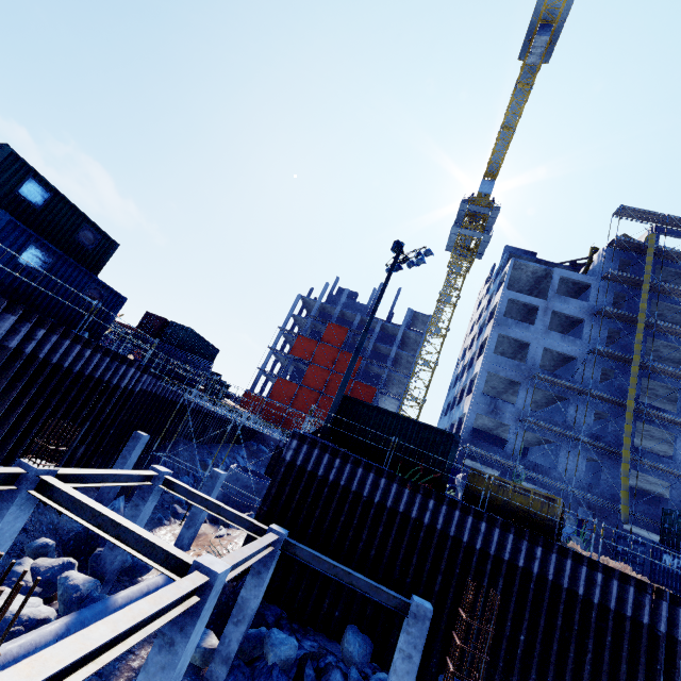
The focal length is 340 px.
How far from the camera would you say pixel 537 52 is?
35.8 metres

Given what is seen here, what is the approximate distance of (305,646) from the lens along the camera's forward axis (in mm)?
11281

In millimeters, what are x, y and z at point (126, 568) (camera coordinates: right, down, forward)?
(-8491, 9039, 13484)

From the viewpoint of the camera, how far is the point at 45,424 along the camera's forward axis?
12.7 metres

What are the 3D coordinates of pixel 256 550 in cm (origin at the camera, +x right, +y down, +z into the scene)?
(-224, 565, 915)

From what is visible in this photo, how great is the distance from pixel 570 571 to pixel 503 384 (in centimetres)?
2305

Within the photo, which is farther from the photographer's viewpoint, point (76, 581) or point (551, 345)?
point (551, 345)

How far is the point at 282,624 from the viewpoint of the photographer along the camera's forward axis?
39.0ft

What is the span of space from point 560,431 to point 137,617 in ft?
98.2

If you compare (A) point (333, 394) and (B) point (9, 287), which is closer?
(B) point (9, 287)

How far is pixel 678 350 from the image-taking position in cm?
3123

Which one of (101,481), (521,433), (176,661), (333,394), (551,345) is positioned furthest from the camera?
(333,394)

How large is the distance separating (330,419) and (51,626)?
1040 cm

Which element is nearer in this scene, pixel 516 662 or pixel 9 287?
pixel 516 662

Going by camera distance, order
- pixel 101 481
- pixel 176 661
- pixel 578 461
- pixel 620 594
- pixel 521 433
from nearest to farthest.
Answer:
pixel 176 661
pixel 101 481
pixel 620 594
pixel 578 461
pixel 521 433

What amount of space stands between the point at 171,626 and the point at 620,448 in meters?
33.4

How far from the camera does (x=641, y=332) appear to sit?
28234 millimetres

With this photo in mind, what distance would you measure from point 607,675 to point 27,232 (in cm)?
2475

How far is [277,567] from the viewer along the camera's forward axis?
1313cm

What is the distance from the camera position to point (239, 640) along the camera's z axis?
10.3 meters

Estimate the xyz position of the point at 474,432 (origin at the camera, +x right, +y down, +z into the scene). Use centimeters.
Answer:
(1431, 987, 3650)

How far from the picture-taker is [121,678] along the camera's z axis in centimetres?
952

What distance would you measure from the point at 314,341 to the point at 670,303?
43805 mm
